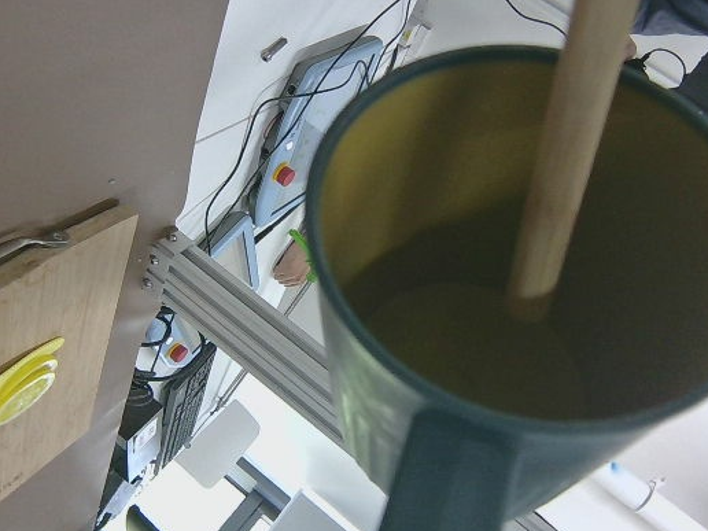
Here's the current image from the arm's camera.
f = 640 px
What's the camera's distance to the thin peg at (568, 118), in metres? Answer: About 0.11 m.
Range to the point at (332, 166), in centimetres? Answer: About 12 cm.
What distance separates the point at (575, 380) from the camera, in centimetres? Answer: About 15 cm.
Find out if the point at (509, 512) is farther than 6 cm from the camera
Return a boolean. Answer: True
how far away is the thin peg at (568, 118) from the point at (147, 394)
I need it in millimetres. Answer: About 924 mm.
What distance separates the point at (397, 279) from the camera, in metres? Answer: About 0.16 m.
